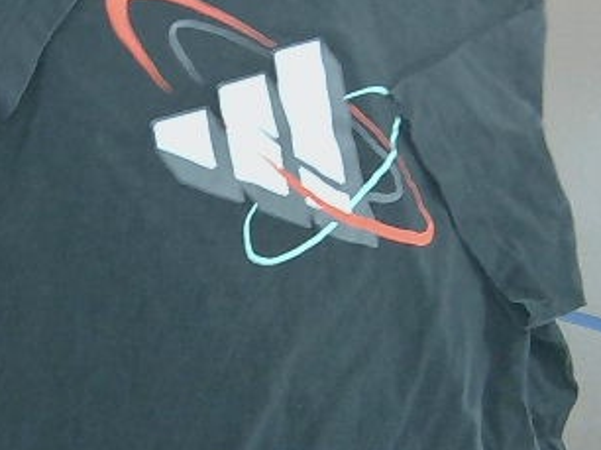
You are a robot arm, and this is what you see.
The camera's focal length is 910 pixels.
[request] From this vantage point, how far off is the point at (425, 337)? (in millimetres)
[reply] around 576 mm
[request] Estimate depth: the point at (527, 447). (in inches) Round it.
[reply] around 25 in
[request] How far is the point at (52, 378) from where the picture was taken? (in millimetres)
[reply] around 397 mm
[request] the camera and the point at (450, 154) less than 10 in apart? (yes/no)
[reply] no
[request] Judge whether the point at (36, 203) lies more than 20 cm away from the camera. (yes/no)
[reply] yes
